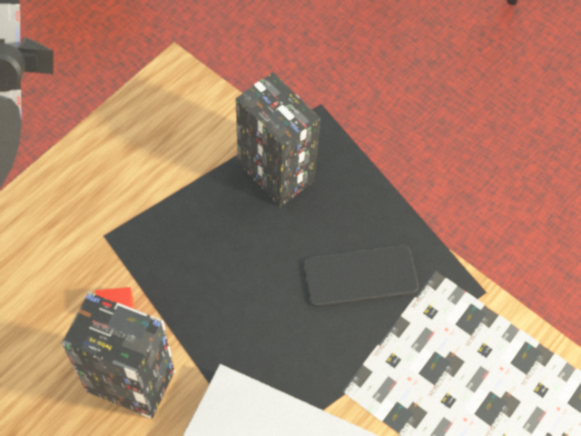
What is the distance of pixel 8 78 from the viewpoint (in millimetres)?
993

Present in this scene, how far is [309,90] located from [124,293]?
1.340 m

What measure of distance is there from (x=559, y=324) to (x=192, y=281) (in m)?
1.200

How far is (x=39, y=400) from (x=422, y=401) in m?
0.475

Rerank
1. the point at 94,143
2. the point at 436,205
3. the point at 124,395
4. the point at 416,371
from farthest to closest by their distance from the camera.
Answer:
the point at 436,205 → the point at 94,143 → the point at 416,371 → the point at 124,395

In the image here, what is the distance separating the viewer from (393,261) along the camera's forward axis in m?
1.314

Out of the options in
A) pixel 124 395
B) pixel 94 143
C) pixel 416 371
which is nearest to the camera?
pixel 124 395

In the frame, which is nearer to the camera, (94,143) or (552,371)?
(552,371)

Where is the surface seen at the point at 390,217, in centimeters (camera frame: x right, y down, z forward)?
(13.7, -0.1, 135.3)

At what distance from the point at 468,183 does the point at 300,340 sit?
122.6cm

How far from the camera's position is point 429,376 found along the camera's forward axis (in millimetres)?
1252

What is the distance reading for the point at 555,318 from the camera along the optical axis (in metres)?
2.242

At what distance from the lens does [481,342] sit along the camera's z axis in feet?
4.180

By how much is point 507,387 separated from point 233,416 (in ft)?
1.143

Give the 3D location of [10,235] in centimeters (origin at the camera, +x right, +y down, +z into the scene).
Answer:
(-37.5, 2.4, 132.6)

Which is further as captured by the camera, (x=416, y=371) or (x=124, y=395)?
(x=416, y=371)

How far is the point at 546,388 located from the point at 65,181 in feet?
2.281

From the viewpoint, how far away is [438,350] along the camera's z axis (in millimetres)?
1268

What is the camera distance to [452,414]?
1230 millimetres

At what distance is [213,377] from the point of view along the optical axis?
1.206m

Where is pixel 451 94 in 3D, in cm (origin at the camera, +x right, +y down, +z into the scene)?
(40.9, -31.4, 251.3)

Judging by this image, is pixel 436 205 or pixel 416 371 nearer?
pixel 416 371

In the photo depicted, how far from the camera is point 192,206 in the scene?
135.2 centimetres
